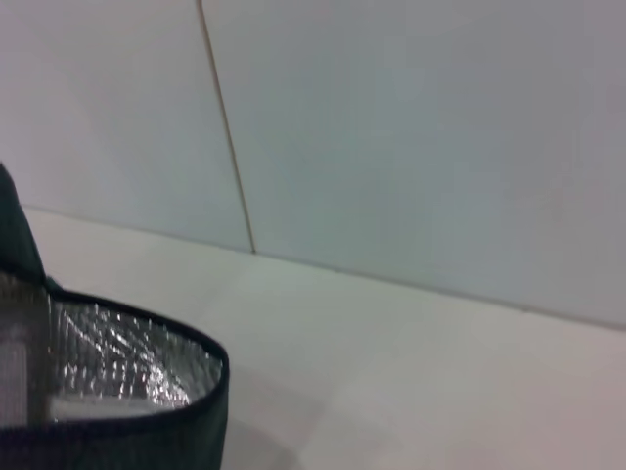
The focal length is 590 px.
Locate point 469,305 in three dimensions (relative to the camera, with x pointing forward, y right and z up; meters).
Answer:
(0.358, 0.090, -0.042)

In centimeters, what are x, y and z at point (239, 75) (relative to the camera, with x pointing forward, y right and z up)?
(35.5, -4.8, 9.6)

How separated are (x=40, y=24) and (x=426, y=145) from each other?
0.288 m

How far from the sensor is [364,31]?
301mm

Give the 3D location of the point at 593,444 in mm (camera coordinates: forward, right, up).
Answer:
(268, 123, -93)

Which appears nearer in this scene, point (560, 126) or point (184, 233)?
point (560, 126)

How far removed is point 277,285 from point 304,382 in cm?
9.4

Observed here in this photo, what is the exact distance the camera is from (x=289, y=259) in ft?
1.380

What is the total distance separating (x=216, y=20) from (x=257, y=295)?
6.78 inches

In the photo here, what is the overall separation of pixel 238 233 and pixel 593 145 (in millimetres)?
246

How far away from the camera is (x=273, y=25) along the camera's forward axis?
12.79 inches

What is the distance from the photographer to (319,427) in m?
0.295

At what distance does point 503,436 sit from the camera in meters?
0.278

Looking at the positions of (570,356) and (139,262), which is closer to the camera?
(570,356)

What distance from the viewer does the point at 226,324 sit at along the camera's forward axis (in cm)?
37.2

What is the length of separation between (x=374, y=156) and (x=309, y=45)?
7.0cm

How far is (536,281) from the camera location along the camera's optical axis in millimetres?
331

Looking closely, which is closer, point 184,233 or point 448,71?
point 448,71

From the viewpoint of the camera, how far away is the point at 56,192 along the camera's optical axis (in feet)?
1.697

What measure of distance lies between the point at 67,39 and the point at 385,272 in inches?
10.68

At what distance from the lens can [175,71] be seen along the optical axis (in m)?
0.381
